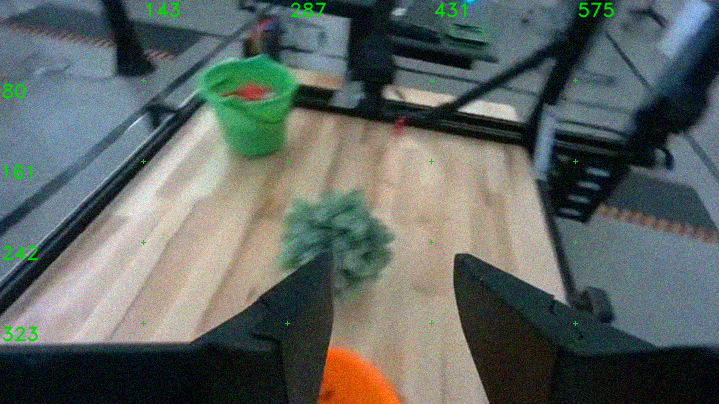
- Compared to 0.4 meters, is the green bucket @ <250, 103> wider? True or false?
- False
